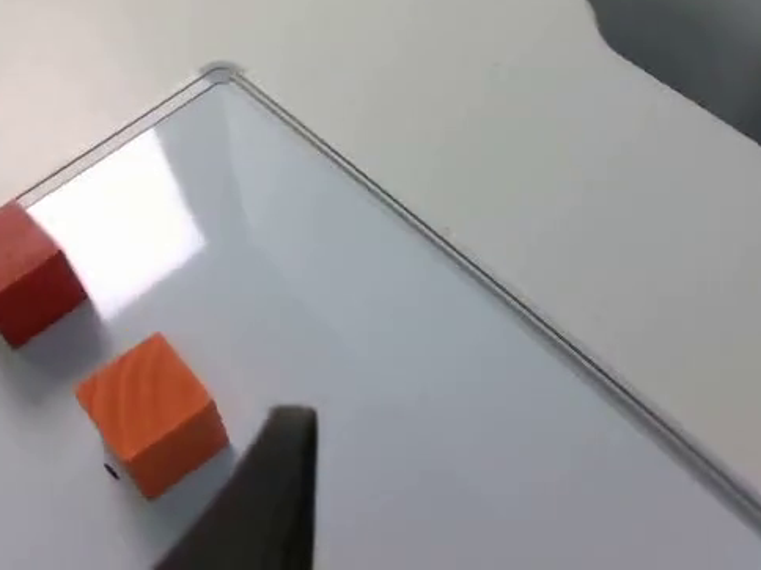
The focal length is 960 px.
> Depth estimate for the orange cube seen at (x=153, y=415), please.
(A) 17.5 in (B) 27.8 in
A
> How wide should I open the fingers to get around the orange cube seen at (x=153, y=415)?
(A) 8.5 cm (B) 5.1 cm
B
